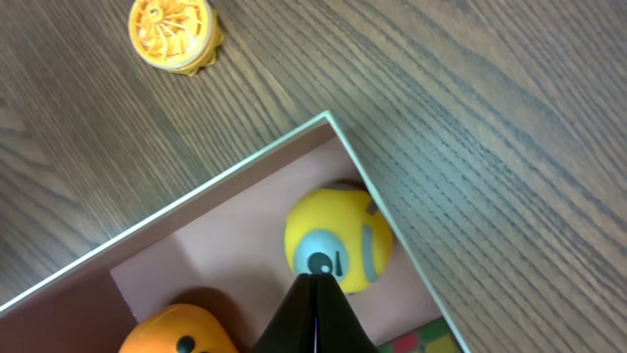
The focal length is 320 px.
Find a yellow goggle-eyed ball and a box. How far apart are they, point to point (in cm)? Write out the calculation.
Yellow goggle-eyed ball: pixel (338, 231), depth ≈ 14.6 cm
Box: pixel (199, 256), depth ≈ 21.5 cm
Gap across the image ≈ 9.3 cm
Depth gap = 21.5 - 14.6 = 6.9 cm
Distance = sqrt(gap across the image^2 + depth gap^2) = sqrt(9.3^2 + 6.9^2) = 11.6 cm
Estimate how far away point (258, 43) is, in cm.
20.4
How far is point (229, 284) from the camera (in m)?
0.213
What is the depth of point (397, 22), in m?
0.192
